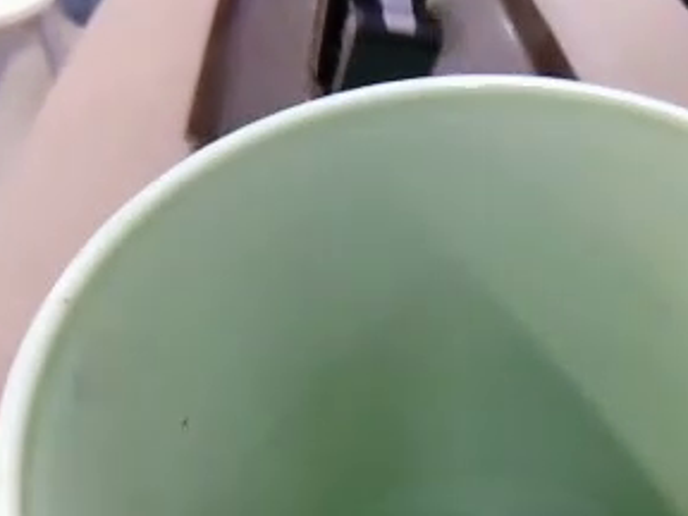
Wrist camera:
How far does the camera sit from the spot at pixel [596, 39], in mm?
738 millimeters
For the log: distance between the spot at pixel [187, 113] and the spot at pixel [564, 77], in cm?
28.0 centimeters
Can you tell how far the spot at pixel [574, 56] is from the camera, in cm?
71.1 centimeters
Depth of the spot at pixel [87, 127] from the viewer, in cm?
69.7 centimeters
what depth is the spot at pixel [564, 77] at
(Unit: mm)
626 millimeters
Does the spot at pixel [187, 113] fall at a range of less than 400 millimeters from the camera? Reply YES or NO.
NO
